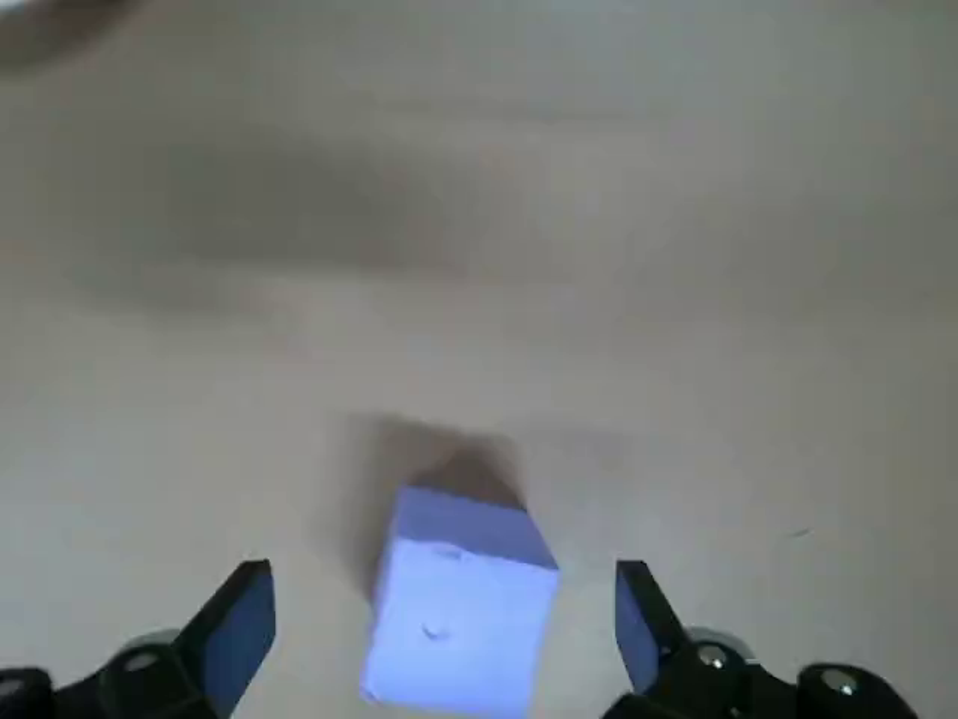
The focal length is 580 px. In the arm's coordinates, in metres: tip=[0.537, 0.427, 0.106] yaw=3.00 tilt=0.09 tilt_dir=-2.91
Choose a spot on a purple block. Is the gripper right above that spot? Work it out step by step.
Purple block: at (467, 583)
Spot straight below the gripper: (442, 469)
Error right in the image ~ 0.007 m
Error up in the image ~ -0.023 m
Image right, in the arm's axes = (cos(yaw), sin(yaw)) = (cos(3.00), sin(3.00)) = (-0.990, 0.141)
Image up, in the arm's axes = (-sin(yaw), cos(yaw)) = (-0.141, -0.990)
Move = error right * image right + error up * image up = 0.007 * (-0.990, 0.141) + (-0.023) * (-0.141, -0.990) = (-0.004, 0.024) m
New position = tip + move = (0.537, 0.427) + (-0.004, 0.024) = (0.533, 0.451) m
Distance to move = sqrt((-0.004)**2 + 0.024**2) = 0.024 m
Lined up (within 0.02 m)? 0.024 >= 0.02, so no
